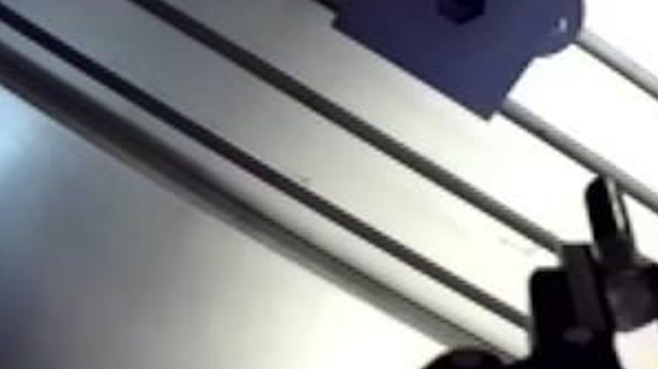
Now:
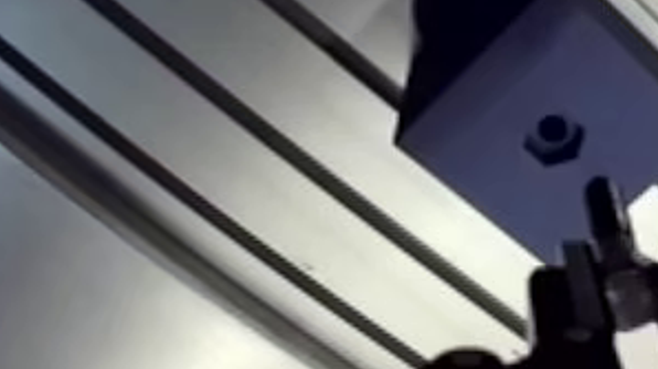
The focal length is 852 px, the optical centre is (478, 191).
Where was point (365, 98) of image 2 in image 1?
[326, 16]
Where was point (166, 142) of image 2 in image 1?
[173, 87]
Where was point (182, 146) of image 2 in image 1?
[186, 89]
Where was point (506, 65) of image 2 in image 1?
out of view
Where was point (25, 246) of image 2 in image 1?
[66, 200]
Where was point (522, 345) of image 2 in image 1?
[509, 233]
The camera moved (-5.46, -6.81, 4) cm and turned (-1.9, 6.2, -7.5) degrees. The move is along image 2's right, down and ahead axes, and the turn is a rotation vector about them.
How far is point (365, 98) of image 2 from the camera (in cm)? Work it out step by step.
Match in image 1: (326, 16)
Lens distortion: small
With the camera's turn undone = (326, 16) rotated by (1.9, -6.2, 7.5) degrees = (254, -43)
Shift in y = -43 - 98 = -141 px
Pixels from centre = -43 - 191 = -234 px
Depth = (focal length * move down - pixels from centre * move ahead) / shift = (852 * (-6.81) - (-234) * 4) / (-141) = (-5802.12 - (-936)) / (-141) = -4866.12 / (-141) = 34.5 cm
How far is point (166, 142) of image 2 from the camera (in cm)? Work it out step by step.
Match in image 1: (173, 87)
Lens distortion: too large to triangulate
Depth: about 35.3 cm
